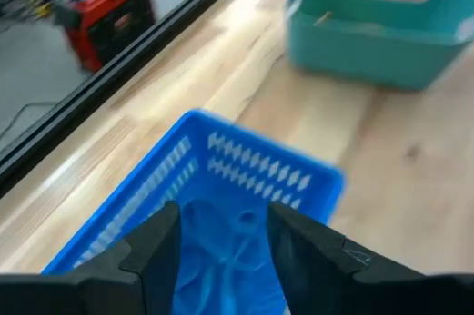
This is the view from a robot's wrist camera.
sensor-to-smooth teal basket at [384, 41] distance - 23.6cm
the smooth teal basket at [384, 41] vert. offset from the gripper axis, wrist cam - up by 6.7cm
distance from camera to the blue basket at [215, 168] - 23.1cm
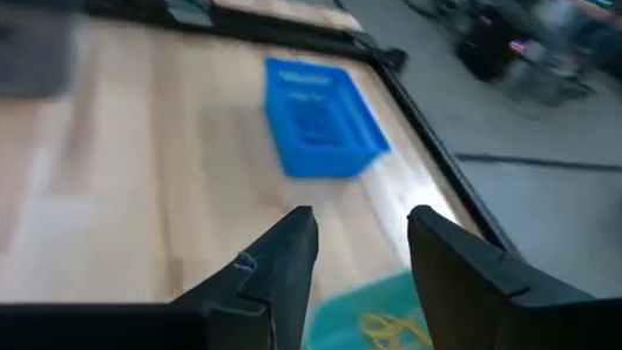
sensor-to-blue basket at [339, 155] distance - 38.8cm
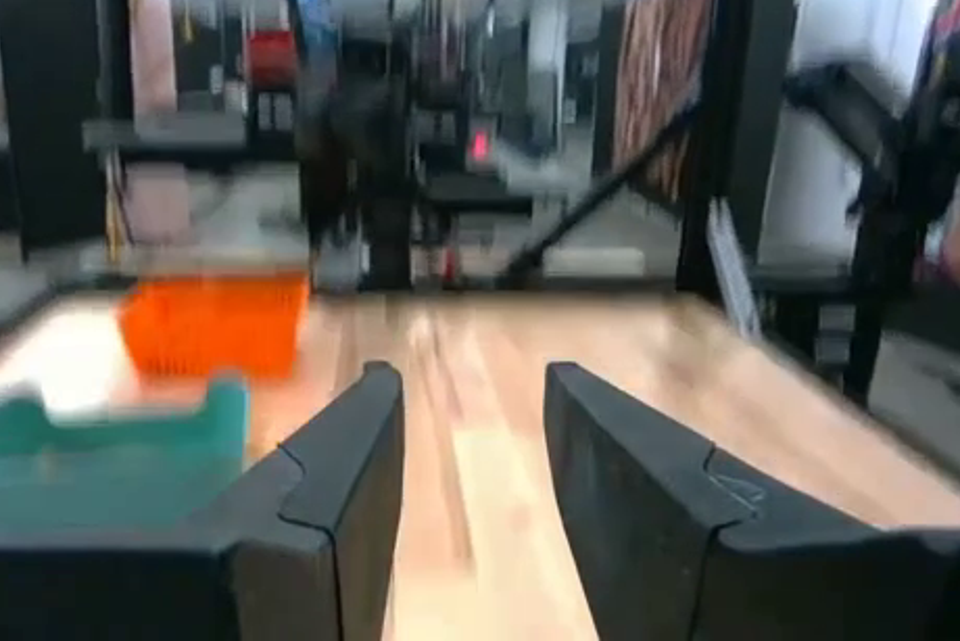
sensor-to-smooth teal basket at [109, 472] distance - 33.2cm
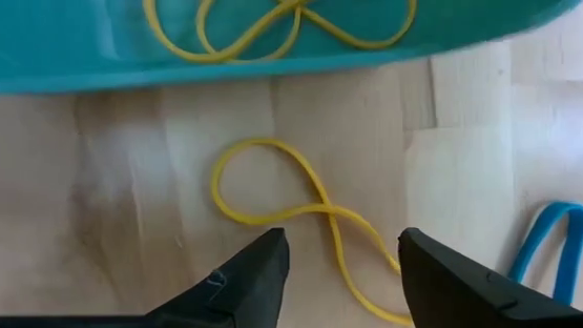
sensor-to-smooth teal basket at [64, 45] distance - 9.2cm
